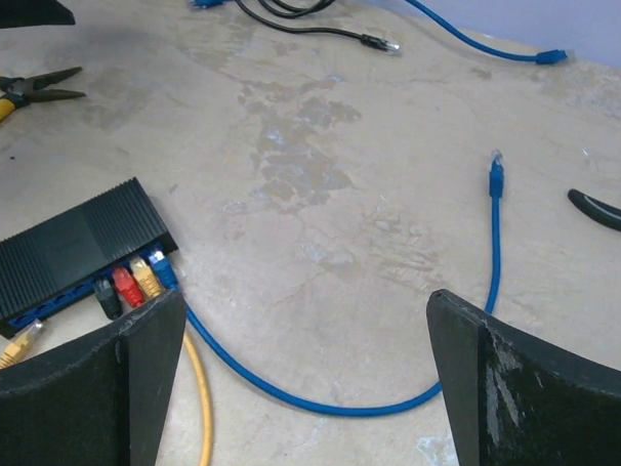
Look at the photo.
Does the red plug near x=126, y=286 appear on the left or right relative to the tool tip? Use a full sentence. Horizontally, the red plug near x=126, y=286 is offset from the gripper to the left.
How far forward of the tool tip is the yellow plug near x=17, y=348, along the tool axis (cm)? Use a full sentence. Moving straight along its axis, the tool tip reaches the level of the yellow plug near x=17, y=348 after 8.2 centimeters.
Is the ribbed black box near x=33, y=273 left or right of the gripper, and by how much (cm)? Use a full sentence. The horizontal offset in the image from the tool tip to the ribbed black box is 20.3 centimeters to the left.
